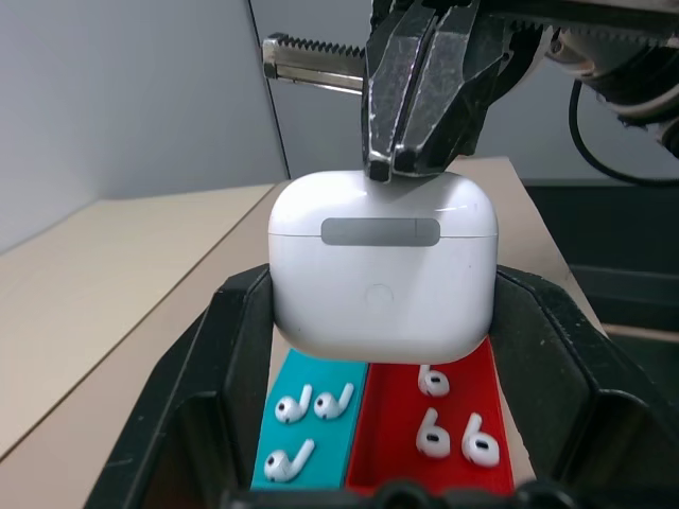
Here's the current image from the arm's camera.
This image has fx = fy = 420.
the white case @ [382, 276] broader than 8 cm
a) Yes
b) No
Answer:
b)
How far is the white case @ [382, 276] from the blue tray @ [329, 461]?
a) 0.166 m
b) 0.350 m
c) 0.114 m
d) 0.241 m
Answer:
a)
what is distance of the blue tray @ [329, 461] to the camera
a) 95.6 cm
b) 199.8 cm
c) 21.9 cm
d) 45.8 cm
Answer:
c)
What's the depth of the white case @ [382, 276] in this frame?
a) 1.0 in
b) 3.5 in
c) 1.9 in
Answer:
b)
